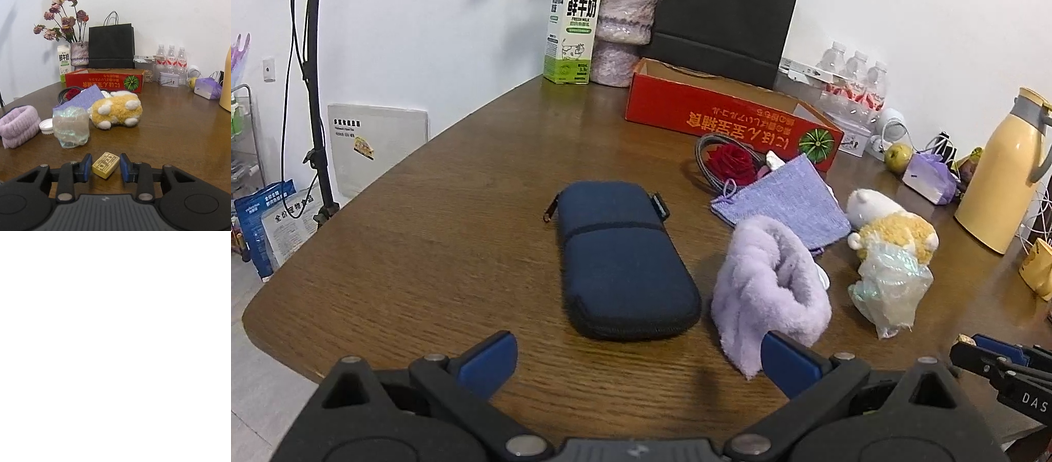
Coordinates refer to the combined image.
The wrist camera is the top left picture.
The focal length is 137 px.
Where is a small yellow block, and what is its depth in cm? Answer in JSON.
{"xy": [105, 164], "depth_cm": 14.4}
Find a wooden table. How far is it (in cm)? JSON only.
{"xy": [179, 135], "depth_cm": 23.7}
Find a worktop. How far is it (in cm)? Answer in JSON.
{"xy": [170, 131], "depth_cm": 25.0}
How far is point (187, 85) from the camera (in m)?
0.66
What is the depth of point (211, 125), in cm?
26.1
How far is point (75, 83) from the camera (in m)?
0.56
